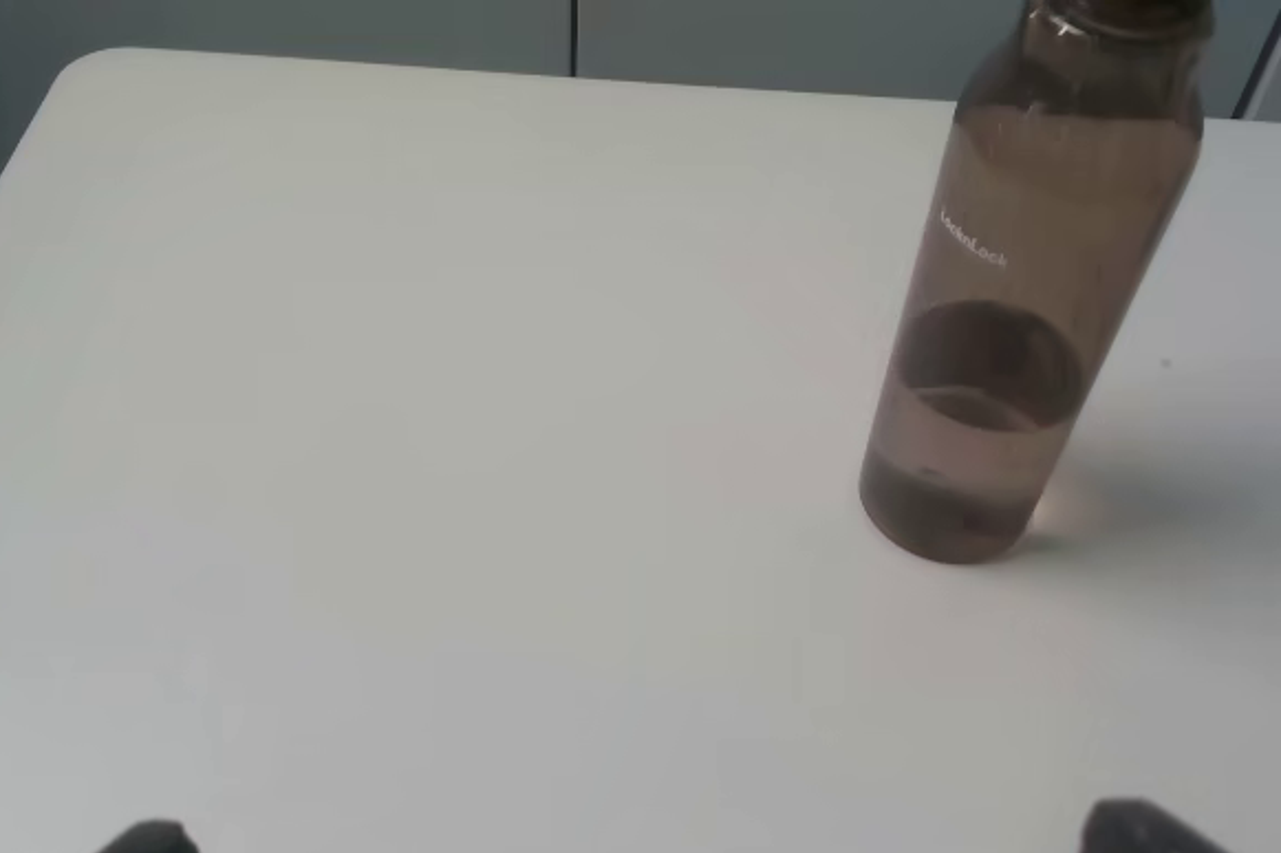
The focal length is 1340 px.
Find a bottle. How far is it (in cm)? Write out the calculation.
Location: (1017, 287)
Edge pixels: (921, 237), (1131, 297)
Span in pixels = sqrt((1131 - 921)**2 + (297 - 237)**2) = 218 px
Real span ~ 6.0 cm
Depth = focal length * real span / span in pixels = 1340 * 6.0 / 218 = 36.9 cm
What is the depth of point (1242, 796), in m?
0.412
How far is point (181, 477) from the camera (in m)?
0.468
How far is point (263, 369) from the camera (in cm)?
50.4
